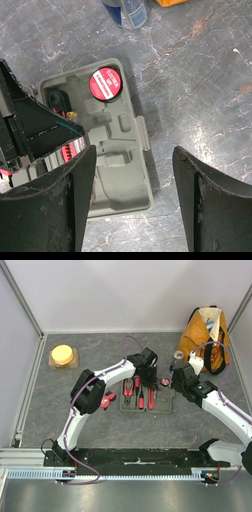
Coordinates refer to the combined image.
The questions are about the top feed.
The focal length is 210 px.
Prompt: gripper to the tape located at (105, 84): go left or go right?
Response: Left

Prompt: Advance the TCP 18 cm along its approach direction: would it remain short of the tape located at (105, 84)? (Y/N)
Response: N

